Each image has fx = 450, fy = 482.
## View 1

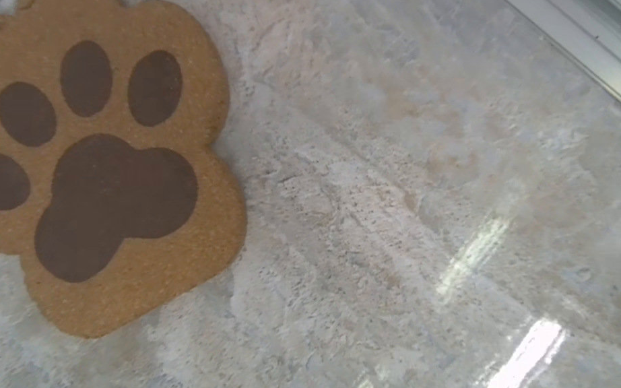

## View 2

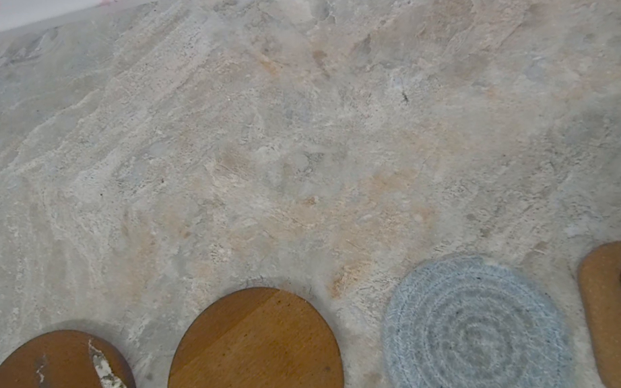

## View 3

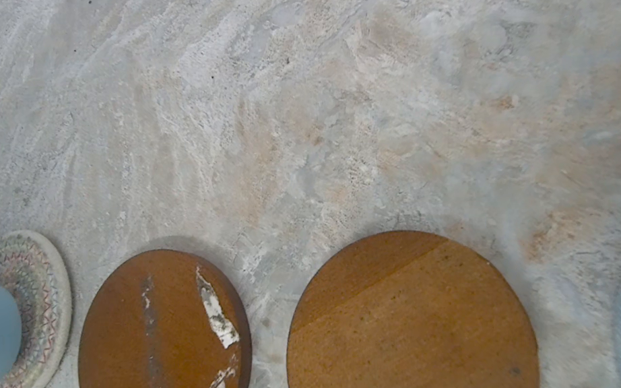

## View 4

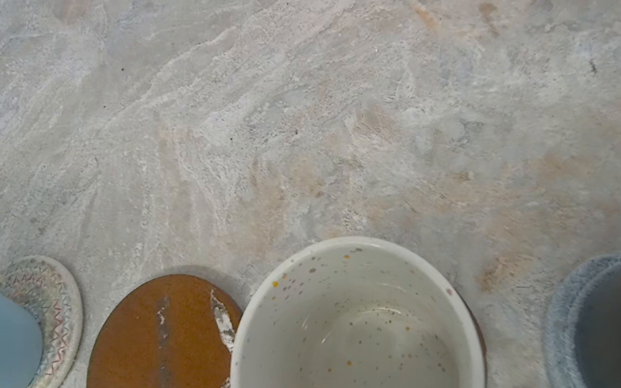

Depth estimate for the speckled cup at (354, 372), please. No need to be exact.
From the viewpoint of this photo, the speckled cup at (354, 372) is 24cm away.
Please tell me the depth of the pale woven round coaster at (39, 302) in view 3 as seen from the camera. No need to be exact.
The distance between the lens and the pale woven round coaster at (39, 302) in view 3 is 29cm.
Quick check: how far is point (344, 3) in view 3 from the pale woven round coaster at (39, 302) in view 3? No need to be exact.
The real-world distance between point (344, 3) in view 3 and the pale woven round coaster at (39, 302) in view 3 is approximately 25cm.
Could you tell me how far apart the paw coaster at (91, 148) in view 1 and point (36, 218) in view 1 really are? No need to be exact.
The paw coaster at (91, 148) in view 1 and point (36, 218) in view 1 are 3cm apart.
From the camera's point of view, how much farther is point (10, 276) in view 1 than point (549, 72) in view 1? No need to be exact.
Along the depth axis, point (10, 276) in view 1 lies beyond point (549, 72) in view 1 by 3cm.
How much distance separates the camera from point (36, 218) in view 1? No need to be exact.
The camera is separated from point (36, 218) in view 1 by 17cm.
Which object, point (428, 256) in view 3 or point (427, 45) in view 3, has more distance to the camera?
Of point (428, 256) in view 3 and point (427, 45) in view 3, the one with the larger depth is point (427, 45) in view 3.
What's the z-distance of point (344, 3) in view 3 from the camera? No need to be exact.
Point (344, 3) in view 3 appears at a camera distance of 26cm.
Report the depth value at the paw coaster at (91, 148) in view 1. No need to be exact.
In camera coordinates, the paw coaster at (91, 148) in view 1 has a depth of 17cm.
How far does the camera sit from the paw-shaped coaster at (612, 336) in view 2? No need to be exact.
The paw-shaped coaster at (612, 336) in view 2 sits 25cm from the camera.
